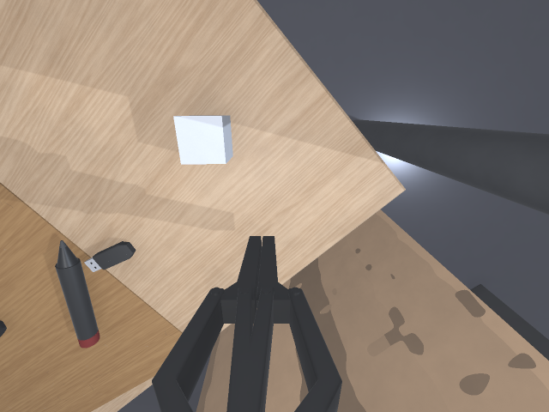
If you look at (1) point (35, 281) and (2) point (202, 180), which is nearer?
(2) point (202, 180)

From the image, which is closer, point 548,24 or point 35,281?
point 35,281

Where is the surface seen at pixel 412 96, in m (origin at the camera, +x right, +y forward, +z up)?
(0.534, 0.900, 0.424)

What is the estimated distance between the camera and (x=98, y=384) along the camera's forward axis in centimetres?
28.1

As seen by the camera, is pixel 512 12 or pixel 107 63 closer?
pixel 107 63

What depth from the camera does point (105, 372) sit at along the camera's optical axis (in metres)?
0.273

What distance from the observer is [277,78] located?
0.162m

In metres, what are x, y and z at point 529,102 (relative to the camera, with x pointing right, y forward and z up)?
(1.002, 0.911, 0.406)

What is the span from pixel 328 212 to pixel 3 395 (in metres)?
0.455

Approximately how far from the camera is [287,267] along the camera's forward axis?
0.723ft

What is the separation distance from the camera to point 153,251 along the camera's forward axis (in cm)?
21.3

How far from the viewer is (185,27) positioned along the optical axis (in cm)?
15.0

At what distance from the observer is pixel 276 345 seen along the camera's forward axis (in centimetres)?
66.4

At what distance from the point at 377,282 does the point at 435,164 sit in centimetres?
29.9

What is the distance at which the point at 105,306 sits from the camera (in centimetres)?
23.6

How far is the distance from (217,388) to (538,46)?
161.6 centimetres

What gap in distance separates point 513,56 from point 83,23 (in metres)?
1.297
